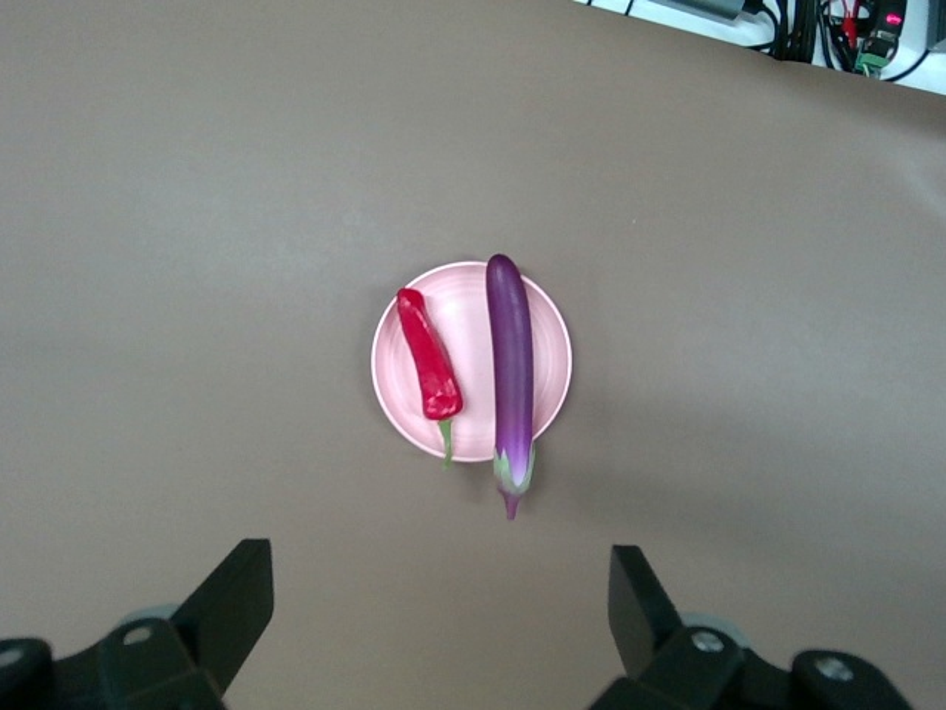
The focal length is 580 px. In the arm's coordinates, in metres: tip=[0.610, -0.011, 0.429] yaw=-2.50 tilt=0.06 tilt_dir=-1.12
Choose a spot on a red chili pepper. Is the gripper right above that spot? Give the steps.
Red chili pepper: pixel (441, 395)
Spot straight below the gripper: (464, 410)
Error right in the image ≈ -0.021 m
Error up in the image ≈ 0.020 m
Image right, in the arm's axes = (cos(yaw), sin(yaw)) = (cos(-2.50), sin(-2.50)) = (-0.801, -0.598)
Image up, in the arm's axes = (-sin(yaw), cos(yaw)) = (0.598, -0.801)
Move = error right · image right + error up · image up = -0.021 · (-0.801, -0.598) + 0.020 · (0.598, -0.801) = (0.029, -0.003) m
Goal = tip + move = (0.610, -0.011) + (0.029, -0.003) = (0.639, -0.014) m
Distance to move = √(0.029² + (-0.003)²) = 0.029 m
Lined up (within 0.02 m)? 0.029 ≥ 0.02, so no
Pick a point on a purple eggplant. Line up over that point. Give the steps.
Purple eggplant: pixel (510, 324)
Spot straight below the gripper: (464, 410)
Error right in the image ≈ 0.046 m
Error up in the image ≈ 0.085 m
Image right, in the arm's axes = (cos(yaw), sin(yaw)) = (cos(-2.50), sin(-2.50)) = (-0.801, -0.598)
Image up, in the arm's axes = (-sin(yaw), cos(yaw)) = (0.598, -0.801)
Move = error right · image right + error up · image up = 0.046 · (-0.801, -0.598) + 0.085 · (0.598, -0.801) = (0.014, -0.096) m
Goal = tip + move = (0.610, -0.011) + (0.014, -0.096) = (0.624, -0.107) m
Distance to move = √(0.014² + (-0.096)²) = 0.097 m
Lined up before moving (within 0.02 m)? 0.097 ≥ 0.02, so no
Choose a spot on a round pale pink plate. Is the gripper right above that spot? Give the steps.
Round pale pink plate: pixel (454, 287)
Spot straight below the gripper: (464, 410)
Error right in the image ≈ -0.007 m
Error up in the image ≈ 0.126 m
Image right, in the arm's axes = (cos(yaw), sin(yaw)) = (cos(-2.50), sin(-2.50)) = (-0.801, -0.598)
Image up, in the arm's axes = (-sin(yaw), cos(yaw)) = (0.598, -0.801)
Move = error right · image right + error up · image up = -0.007 · (-0.801, -0.598) + 0.126 · (0.598, -0.801) = (0.081, -0.097) m
Goal = tip + move = (0.610, -0.011) + (0.081, -0.097) = (0.691, -0.108) m
Distance to move = √(0.081² + (-0.097)²) = 0.126 m
Lined up (within 0.02 m)? 0.126 ≥ 0.02, so no
